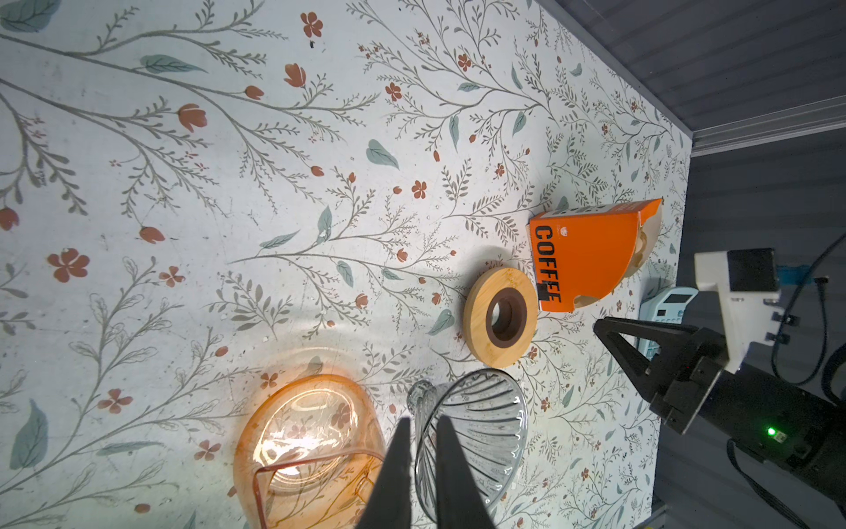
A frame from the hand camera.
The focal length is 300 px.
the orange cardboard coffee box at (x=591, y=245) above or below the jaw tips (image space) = above
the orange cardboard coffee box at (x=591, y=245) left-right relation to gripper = right
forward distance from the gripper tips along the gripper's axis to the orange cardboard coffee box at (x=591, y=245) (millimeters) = 219
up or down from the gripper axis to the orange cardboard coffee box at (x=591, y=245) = down
